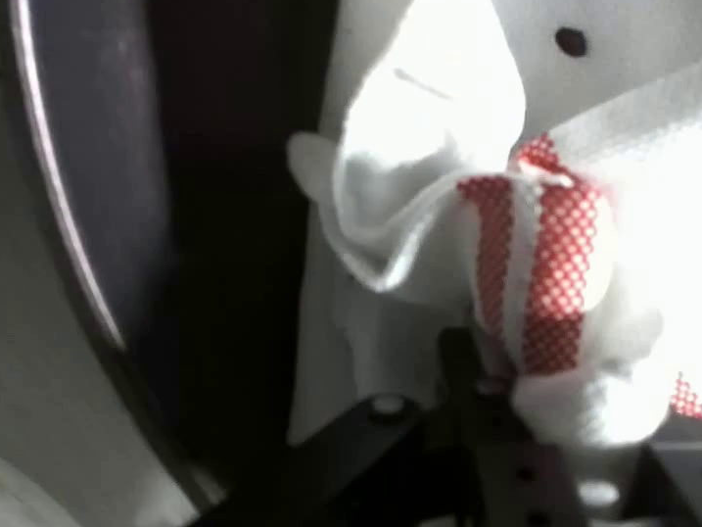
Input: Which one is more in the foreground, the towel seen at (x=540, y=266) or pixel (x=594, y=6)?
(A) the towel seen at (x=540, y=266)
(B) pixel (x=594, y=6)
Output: (A)
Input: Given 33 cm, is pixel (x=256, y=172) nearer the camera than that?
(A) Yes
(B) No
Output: (A)
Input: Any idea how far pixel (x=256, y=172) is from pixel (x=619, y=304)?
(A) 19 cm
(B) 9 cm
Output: (B)
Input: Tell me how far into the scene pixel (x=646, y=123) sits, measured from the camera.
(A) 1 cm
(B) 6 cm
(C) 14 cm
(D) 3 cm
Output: (C)
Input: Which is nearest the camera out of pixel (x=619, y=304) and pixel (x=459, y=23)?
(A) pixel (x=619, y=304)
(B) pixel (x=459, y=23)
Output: (A)
